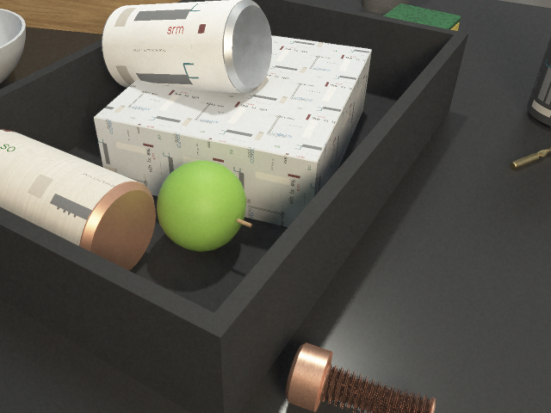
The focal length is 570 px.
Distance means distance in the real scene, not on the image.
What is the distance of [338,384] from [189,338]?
82 millimetres

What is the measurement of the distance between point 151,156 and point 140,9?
11.9 cm

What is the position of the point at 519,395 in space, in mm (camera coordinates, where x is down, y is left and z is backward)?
(99, -128, -307)

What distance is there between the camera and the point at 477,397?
1.001 ft

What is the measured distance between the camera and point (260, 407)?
11.60 inches

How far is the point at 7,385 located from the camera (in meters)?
0.297

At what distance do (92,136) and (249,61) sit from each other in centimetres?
16.6

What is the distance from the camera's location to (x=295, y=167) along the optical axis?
368 millimetres

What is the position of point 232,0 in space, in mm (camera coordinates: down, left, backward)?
(-147, 31, -404)

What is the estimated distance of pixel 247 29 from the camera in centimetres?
40.3

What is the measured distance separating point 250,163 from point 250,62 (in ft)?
0.275

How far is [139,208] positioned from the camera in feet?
1.129

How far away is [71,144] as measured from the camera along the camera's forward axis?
468mm

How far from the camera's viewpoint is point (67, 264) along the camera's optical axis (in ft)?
0.890

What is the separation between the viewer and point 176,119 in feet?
1.300

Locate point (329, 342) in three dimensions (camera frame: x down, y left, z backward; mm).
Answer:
(78, -31, -329)

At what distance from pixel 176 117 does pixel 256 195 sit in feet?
0.262

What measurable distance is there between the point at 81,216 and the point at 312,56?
0.256 metres
